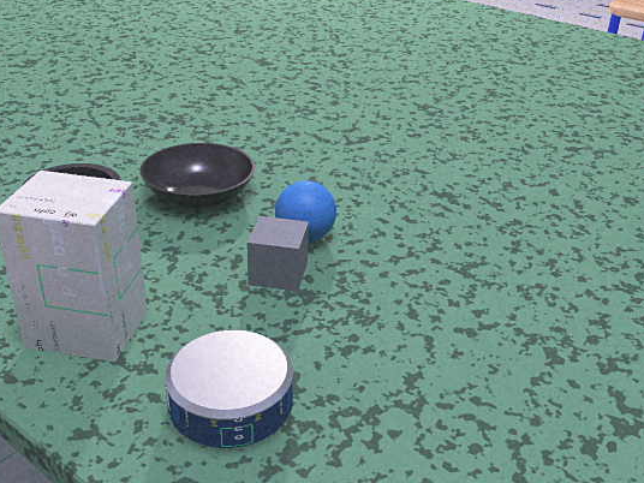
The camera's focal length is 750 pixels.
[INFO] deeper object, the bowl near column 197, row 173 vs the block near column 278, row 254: The bowl.
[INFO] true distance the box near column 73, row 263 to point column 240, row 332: 4.8 in.
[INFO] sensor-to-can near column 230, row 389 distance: 19.0 in.
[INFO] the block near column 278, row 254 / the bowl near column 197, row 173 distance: 8.5 in.
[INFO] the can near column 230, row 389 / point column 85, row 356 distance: 5.3 in.
